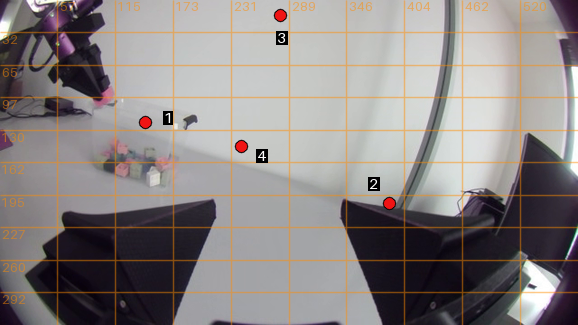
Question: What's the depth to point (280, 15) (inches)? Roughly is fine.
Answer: Its depth is about 27 inches.

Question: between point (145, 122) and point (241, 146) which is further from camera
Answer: I think point (241, 146).

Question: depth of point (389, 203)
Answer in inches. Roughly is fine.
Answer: Close to 36 inches.

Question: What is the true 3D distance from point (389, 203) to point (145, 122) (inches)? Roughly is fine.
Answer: Looks like 41 inches.

